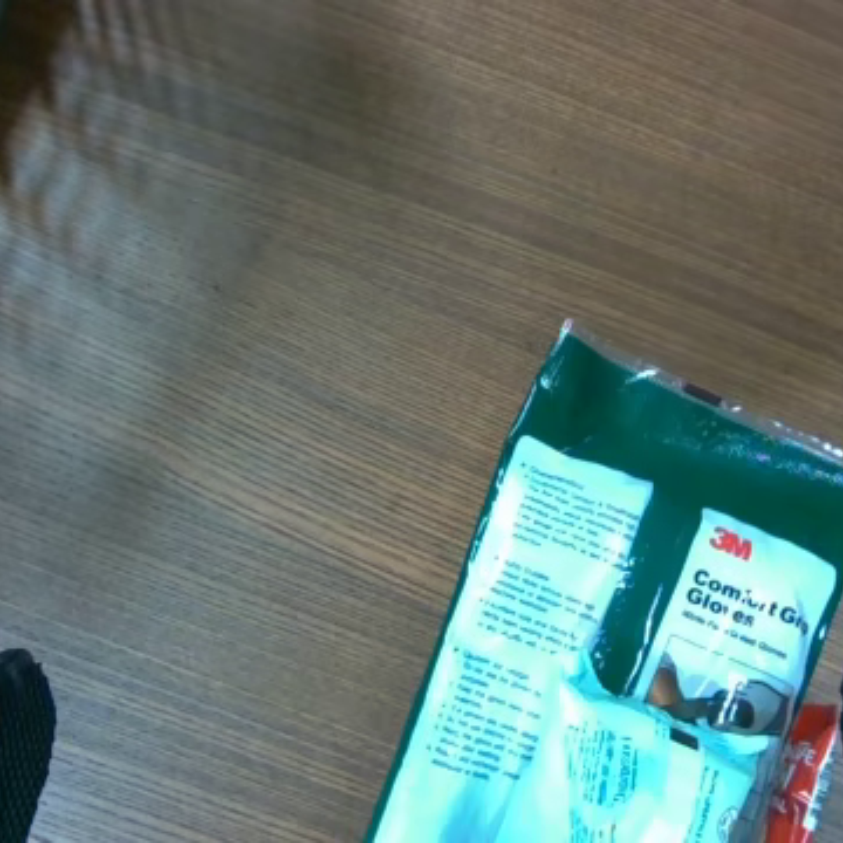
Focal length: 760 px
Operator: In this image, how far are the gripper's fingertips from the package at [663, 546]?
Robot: ~0.190 metres
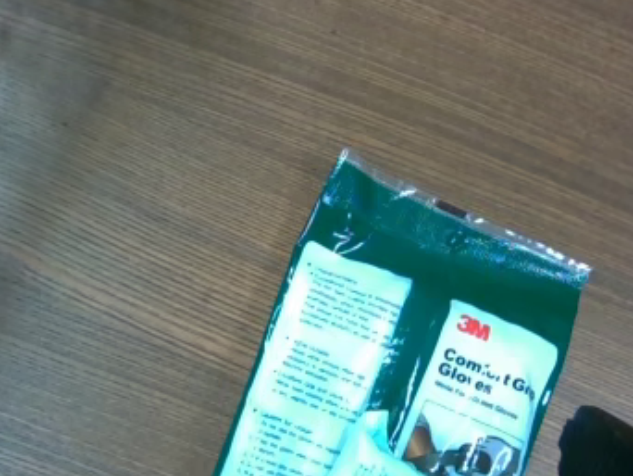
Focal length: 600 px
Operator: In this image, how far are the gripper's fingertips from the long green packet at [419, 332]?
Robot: ~0.189 metres
